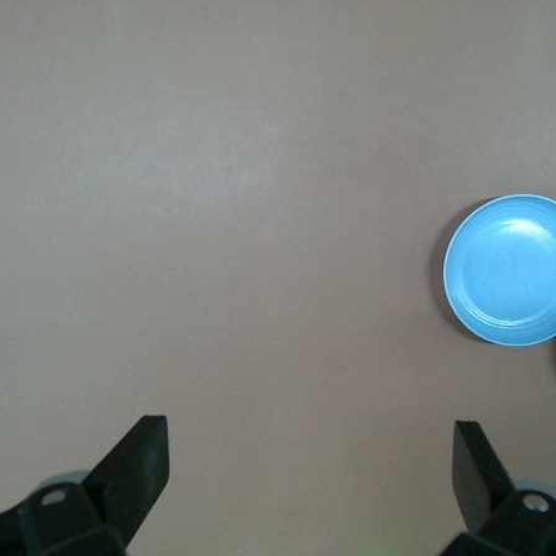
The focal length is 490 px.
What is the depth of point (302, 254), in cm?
64.4
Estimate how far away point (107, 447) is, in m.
0.68
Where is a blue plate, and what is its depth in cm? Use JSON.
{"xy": [520, 264], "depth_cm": 63.9}
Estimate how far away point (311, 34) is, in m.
0.61
